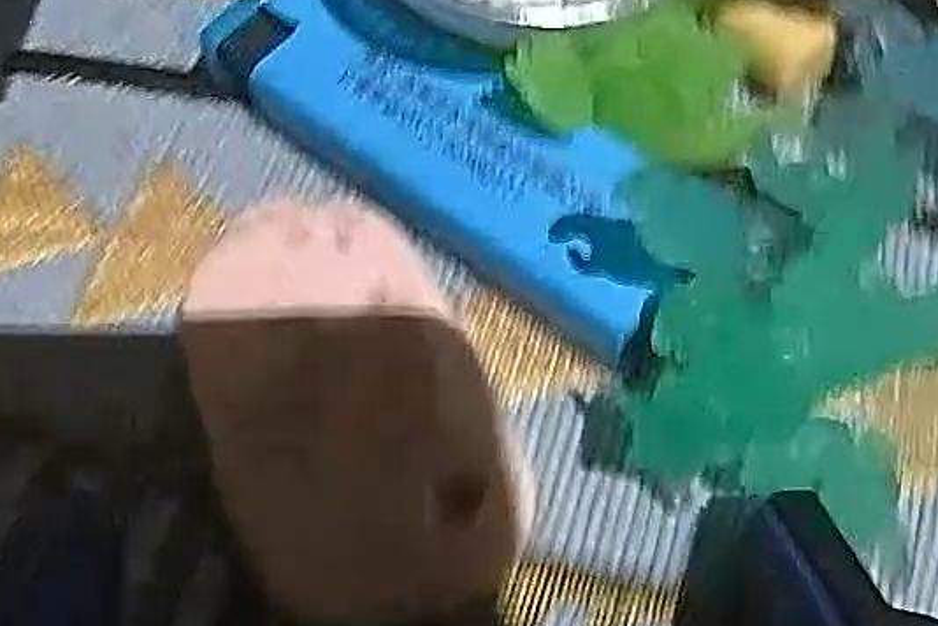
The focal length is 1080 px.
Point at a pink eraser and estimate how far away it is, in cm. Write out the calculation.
Pixel: (348, 424)
Endpoints: (212, 462), (482, 362)
Span in the image = √((482 − 212)² + (462 − 362)²) = 288 px
True span ≈ 3.4 cm
Depth = focal length × true span / span in the image = 1080 × 3.4 / 288 = 12.8 cm
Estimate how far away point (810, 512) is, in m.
0.107
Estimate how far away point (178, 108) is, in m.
0.167
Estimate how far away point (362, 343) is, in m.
0.129
